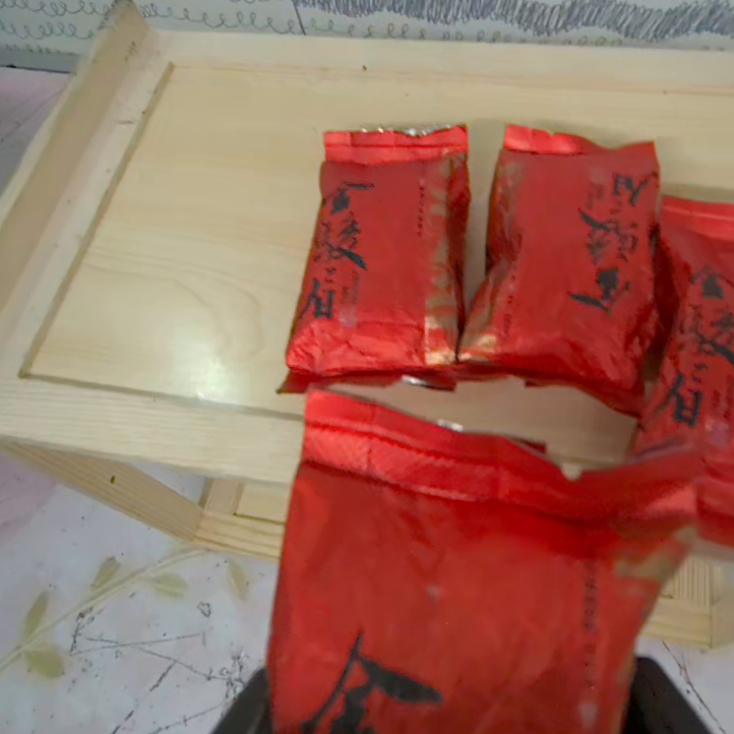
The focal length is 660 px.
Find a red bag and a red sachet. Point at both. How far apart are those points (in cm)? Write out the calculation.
Red bag: pixel (382, 287), depth ≈ 20.3 cm
Red sachet: pixel (473, 579), depth ≈ 7.9 cm
Difference in the image plane ≈ 4.4 cm
Depth difference = 20.3 - 7.9 = 12.4 cm
Total distance = sqrt(difference in the image plane^2 + depth difference^2) = sqrt(4.4^2 + 12.4^2) = 13.2 cm
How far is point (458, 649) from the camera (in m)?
0.077
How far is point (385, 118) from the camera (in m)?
0.269
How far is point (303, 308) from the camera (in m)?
0.207
